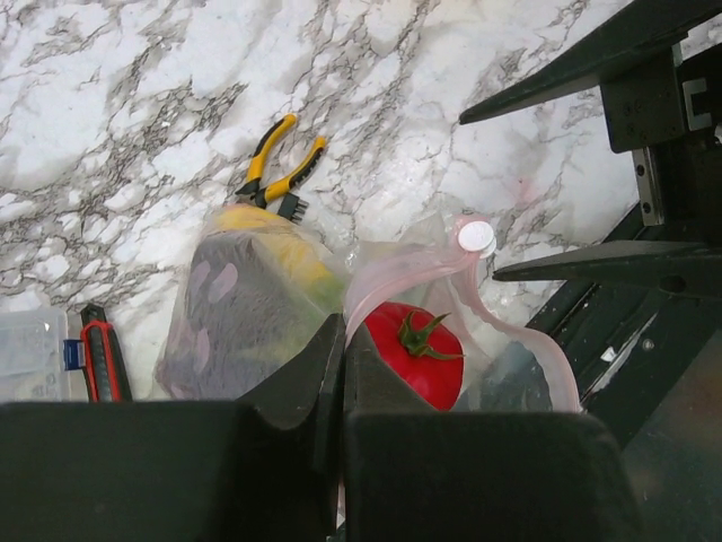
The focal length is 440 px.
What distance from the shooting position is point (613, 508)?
0.03m

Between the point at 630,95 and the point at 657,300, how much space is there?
0.33 m

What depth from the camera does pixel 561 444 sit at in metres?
0.03

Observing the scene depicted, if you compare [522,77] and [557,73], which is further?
[522,77]

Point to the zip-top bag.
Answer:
(255, 294)

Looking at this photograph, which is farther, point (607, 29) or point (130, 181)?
point (130, 181)

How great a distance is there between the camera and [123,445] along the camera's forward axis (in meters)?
0.03

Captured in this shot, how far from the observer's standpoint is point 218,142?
443mm

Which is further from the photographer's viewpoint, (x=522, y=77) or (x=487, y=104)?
(x=522, y=77)

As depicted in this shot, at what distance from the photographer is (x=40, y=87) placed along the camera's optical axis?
435 mm

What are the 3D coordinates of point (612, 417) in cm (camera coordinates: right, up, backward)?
(24.9, -14.1, -44.0)

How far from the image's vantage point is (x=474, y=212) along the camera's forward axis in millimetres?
457

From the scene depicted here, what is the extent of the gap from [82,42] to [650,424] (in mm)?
695

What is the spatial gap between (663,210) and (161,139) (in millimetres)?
428

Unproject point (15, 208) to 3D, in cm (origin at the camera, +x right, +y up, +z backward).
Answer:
(-33.3, 6.5, -41.7)

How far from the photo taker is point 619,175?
479 millimetres

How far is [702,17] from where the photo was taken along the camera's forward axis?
0.16m

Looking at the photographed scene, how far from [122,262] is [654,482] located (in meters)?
0.56
